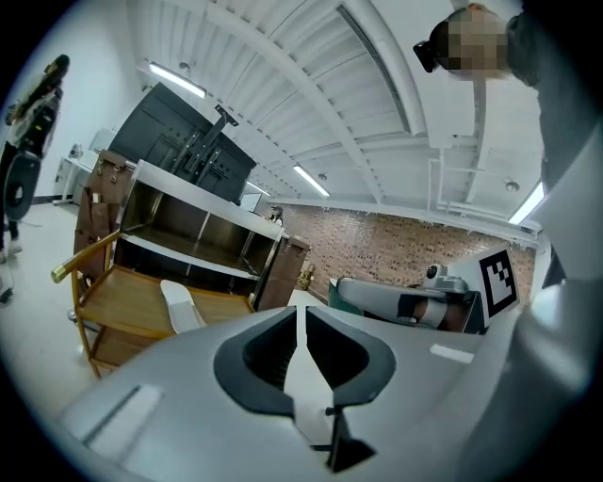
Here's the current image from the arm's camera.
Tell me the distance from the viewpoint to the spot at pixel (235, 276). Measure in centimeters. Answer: about 108.3 cm
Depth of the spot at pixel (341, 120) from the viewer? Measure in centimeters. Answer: about 169.8 cm
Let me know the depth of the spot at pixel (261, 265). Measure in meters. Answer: about 0.795 m
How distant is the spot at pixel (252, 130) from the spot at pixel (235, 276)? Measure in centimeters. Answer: about 320.9 cm
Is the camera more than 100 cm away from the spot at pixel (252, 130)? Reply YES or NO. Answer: YES
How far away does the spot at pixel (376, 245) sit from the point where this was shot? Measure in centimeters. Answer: about 296.7 cm
